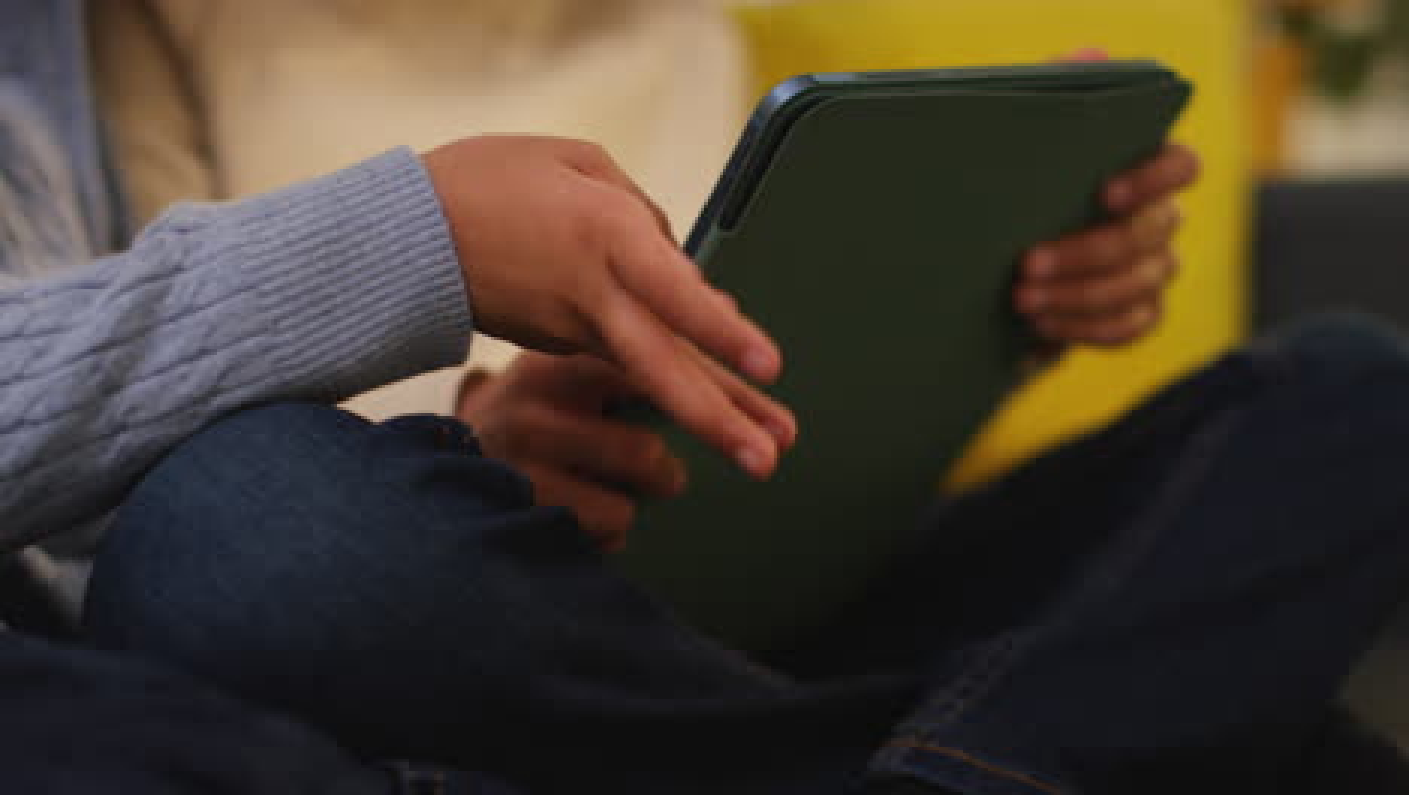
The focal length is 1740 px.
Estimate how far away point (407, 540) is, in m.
0.505
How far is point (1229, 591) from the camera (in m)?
0.711
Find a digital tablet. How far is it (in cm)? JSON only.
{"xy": [880, 311], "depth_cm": 61.6}
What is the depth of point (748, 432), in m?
0.499
